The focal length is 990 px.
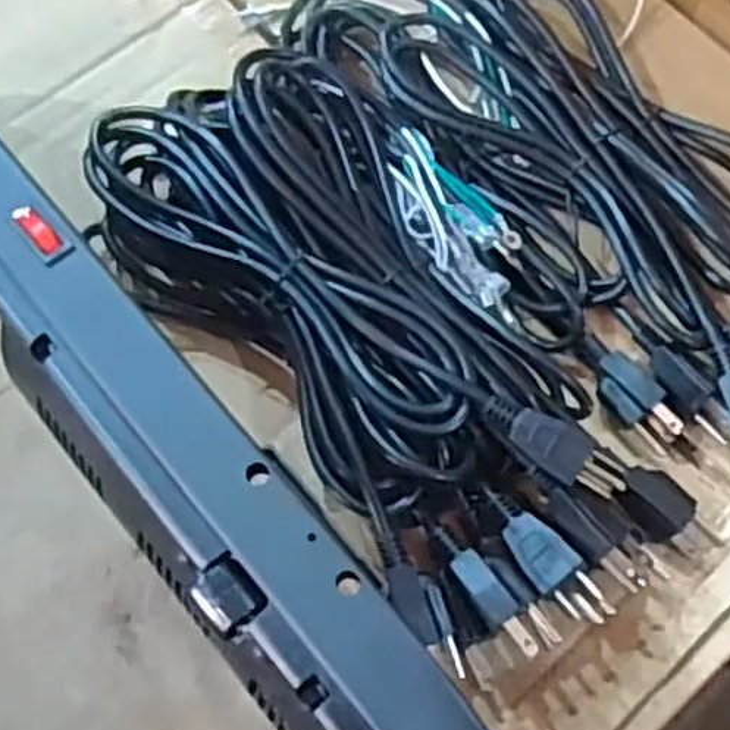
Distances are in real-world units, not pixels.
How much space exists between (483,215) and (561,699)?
241mm

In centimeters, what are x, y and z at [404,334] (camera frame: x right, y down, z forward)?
(1.9, -1.5, 47.3)

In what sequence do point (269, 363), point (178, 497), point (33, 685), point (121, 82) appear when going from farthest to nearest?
point (33, 685) > point (121, 82) > point (269, 363) > point (178, 497)

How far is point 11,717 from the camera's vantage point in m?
1.41

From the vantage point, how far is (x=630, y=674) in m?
0.45

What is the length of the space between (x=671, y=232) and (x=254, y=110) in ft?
0.72

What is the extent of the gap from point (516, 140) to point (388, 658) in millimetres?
306

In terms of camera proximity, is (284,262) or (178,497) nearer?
(178,497)

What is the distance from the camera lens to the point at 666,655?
0.45m

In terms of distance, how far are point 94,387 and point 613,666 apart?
0.859 feet

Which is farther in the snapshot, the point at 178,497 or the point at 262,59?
the point at 262,59

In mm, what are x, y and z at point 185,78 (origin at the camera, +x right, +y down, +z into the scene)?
(-104, -166, 577)

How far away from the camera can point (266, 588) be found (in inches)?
13.37

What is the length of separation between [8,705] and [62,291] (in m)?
1.22

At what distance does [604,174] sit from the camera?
50.8 centimetres

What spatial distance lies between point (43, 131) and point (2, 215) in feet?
0.60

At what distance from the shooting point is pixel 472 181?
53.1cm

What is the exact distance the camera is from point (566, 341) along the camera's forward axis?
0.51 m

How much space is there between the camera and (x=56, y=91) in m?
0.57

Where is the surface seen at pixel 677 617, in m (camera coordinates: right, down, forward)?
(0.144, 0.116, 0.452)

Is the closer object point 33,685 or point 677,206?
point 677,206

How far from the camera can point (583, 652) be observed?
45.4cm

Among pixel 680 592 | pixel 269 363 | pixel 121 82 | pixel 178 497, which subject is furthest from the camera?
pixel 121 82
